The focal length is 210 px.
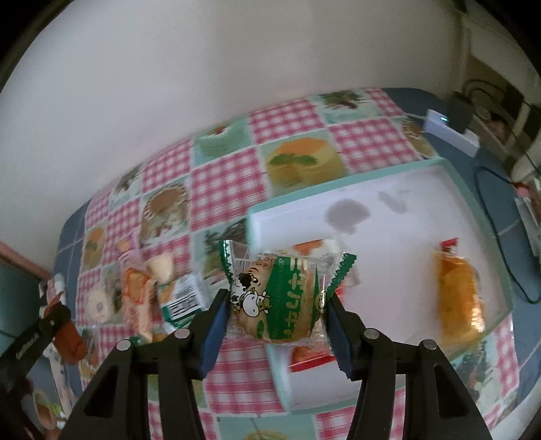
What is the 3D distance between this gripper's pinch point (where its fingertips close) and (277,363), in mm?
90

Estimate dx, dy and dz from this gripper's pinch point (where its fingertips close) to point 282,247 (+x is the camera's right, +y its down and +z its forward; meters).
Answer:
(0.008, -0.027, 0.106)

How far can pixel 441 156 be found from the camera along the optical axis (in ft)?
0.771

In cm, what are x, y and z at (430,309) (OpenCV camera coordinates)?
(16.5, 7.5, 16.6)

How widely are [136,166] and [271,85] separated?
34.7 cm

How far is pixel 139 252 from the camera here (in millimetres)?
270

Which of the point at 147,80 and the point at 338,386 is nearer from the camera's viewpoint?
the point at 338,386

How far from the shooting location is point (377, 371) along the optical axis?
0.051 metres

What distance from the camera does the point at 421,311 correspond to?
0.168 metres

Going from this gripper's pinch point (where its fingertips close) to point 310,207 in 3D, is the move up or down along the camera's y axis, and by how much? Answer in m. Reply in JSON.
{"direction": "up", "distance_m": 0.073}

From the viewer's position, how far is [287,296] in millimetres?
96

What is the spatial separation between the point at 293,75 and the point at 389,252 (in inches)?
13.98

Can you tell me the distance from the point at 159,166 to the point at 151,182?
0.037 meters

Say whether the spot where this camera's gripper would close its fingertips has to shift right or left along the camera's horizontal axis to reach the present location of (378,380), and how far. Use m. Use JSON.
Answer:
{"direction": "right", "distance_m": 0.031}

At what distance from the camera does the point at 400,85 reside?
0.317 m

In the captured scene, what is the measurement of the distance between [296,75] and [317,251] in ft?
1.122

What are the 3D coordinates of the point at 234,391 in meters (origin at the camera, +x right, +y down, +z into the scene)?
(-0.044, 0.169, 0.182)

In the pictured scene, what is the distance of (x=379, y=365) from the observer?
0.175 feet

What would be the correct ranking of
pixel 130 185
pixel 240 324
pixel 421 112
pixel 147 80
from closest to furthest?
pixel 240 324
pixel 147 80
pixel 421 112
pixel 130 185

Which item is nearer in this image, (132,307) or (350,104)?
(132,307)

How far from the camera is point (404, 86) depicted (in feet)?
1.042

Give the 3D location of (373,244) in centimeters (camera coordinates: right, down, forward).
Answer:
(10.9, 0.7, 21.1)

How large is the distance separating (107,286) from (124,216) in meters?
0.141

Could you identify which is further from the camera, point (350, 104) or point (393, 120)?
point (350, 104)

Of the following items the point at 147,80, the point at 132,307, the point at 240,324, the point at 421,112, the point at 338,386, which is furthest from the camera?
the point at 421,112

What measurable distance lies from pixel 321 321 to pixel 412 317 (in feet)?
0.479

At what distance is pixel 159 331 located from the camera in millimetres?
230
